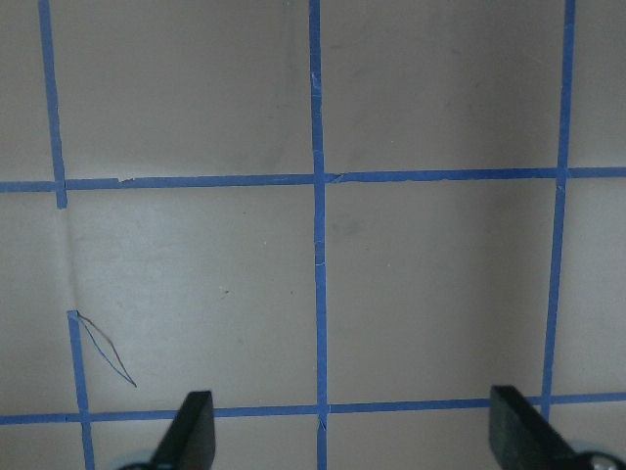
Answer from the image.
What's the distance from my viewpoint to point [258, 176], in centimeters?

approximately 43.7 centimetres

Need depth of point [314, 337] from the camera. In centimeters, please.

approximately 46.7 centimetres

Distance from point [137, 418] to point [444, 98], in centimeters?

approximately 45.0 centimetres

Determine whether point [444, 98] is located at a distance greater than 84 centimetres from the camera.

no

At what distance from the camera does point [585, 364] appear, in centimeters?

approximately 48.4 centimetres

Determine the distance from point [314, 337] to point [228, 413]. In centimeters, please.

approximately 12.3 centimetres

